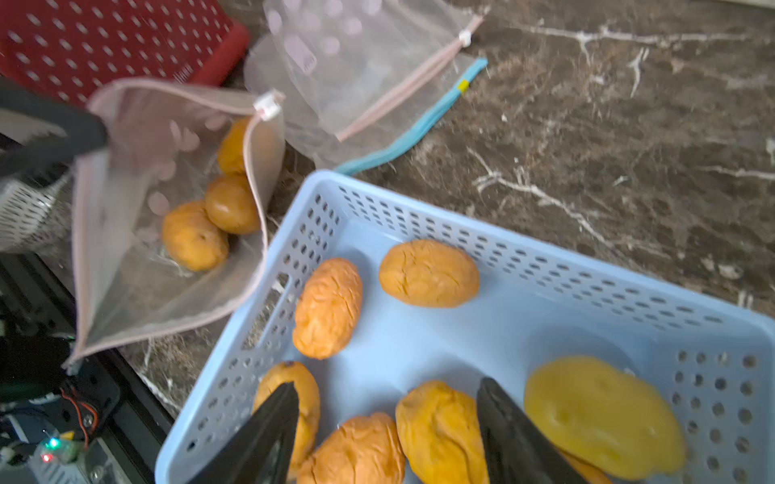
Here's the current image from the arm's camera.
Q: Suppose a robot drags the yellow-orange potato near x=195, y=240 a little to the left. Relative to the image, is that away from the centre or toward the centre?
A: Away from the centre
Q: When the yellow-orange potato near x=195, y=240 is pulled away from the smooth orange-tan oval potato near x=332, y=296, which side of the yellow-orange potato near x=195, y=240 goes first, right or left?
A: Left
